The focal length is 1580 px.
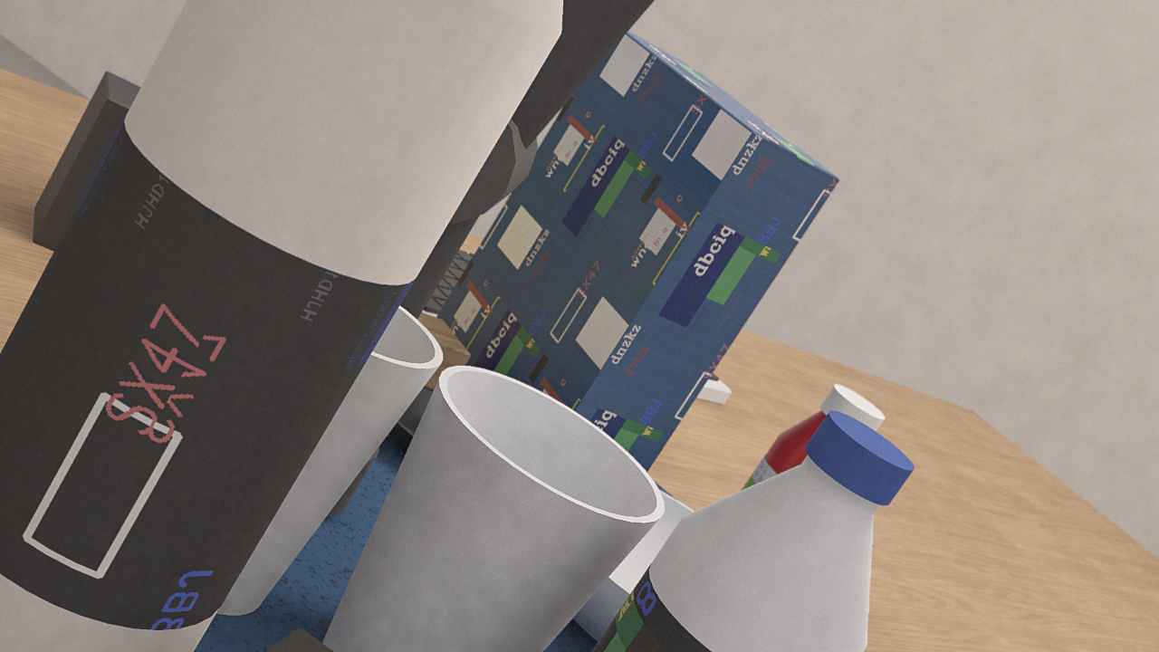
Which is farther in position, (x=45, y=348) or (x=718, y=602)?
(x=718, y=602)

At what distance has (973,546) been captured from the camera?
1.230 meters

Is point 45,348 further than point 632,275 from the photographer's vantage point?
No

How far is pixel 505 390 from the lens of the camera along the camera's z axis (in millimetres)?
572

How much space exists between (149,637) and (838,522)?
0.197 m

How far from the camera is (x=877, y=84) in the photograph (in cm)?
313.4

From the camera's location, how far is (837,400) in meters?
0.793

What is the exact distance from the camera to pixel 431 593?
0.515 m

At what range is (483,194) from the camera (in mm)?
589

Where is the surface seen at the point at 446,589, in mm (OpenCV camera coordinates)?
(-43, 86, 513)

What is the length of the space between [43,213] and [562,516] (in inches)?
14.15

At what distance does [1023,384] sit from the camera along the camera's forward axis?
3083 millimetres

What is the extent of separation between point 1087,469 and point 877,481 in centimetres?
275.7

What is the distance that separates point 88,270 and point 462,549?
0.162 metres

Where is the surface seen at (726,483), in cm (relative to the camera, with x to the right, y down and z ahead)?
(9.4, 10.0, 101.0)

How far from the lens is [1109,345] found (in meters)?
3.027
